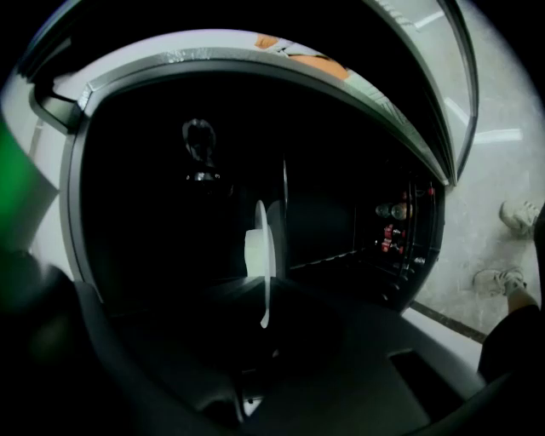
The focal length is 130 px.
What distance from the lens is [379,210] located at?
0.41m

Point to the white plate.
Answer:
(261, 255)

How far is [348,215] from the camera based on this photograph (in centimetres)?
44.1

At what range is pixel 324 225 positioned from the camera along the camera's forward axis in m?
0.42

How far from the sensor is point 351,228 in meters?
0.46

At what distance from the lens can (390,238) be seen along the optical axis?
412mm

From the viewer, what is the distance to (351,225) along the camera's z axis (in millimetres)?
453

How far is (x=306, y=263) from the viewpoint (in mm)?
428

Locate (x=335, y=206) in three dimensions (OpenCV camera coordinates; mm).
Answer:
(216, -35, 416)

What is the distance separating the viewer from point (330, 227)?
1.402 ft
